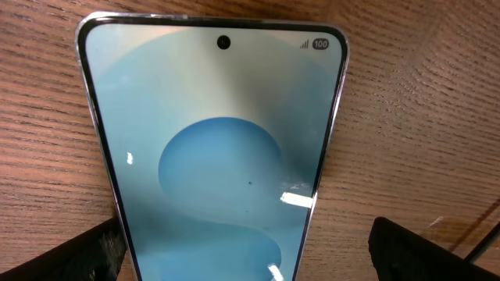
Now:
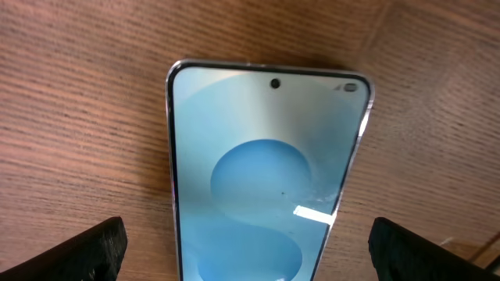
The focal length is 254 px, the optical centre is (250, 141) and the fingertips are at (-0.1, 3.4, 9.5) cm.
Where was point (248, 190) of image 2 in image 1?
[207, 181]
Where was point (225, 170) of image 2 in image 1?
[175, 158]
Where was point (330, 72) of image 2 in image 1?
[293, 25]
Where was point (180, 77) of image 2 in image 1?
[95, 38]
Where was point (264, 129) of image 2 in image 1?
[218, 105]
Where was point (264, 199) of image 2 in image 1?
[228, 191]
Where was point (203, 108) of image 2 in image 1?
[133, 80]
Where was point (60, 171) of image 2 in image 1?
out of view
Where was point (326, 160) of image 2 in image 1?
[299, 140]
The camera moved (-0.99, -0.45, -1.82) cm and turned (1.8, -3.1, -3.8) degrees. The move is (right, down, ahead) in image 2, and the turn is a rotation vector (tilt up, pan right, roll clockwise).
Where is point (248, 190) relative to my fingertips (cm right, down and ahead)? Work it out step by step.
In image 1: (207, 181)
Lens distortion: small
Corrected for the turn = (207, 181) rotated by (-1.8, 3.1, 3.8) degrees = (218, 186)
Disparity in x = 218 − 248 = -30 px
Pixels from centre = 218 − 250 = -32 px
Depth = (focal length × move right − pixels from centre × move ahead) / disparity = (254 × (-0.99) − (-32) × (-1.82)) / (-30) = (-251.46 − 58.24) / (-30) = -309.7 / (-30) = 10.3 cm
Right of the camera = (x − centre x) × depth / focal length = (248 − 250) × 10.3 / 254 = -0.1 cm
Down from the camera = (y − centre y) × depth / focal length = (190 − 141) × 10.3 / 254 = 2.0 cm
From the fingertips = (right, down, depth) − fingertips = (-0.1, 2.0, 10.3) − (-0.1, 3.4, 9.5) = (0.0, -1.4, 0.8) cm
Between the fingers? maybe
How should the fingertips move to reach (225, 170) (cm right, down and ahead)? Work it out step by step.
In image 1: (175, 158)
Lens distortion: small
Corrected for the turn = (175, 158) rotated by (-1.8, 3.1, 3.8) degrees = (188, 161)
Disparity in x = 188 − 225 = -37 px
Pixels from centre = 188 − 250 = -62 px
Depth = (focal length × move right − pixels from centre × move ahead) / disparity = (254 × (-0.99) − (-62) × (-1.82)) / (-37) = (-251.46 − 112.84) / (-37) = -364.3 / (-37) = 9.8 cm
Right of the camera = (x − centre x) × depth / focal length = (225 − 250) × 9.8 / 254 = -1.0 cm
Down from the camera = (y − centre y) × depth / focal length = (170 − 141) × 9.8 / 254 = 1.1 cm
From the fingertips = (right, down, depth) − fingertips = (-1.0, 1.1, 9.8) − (-0.1, 3.4, 9.5) = (-0.9, -2.3, 0.3) cm
Between the fingers? no
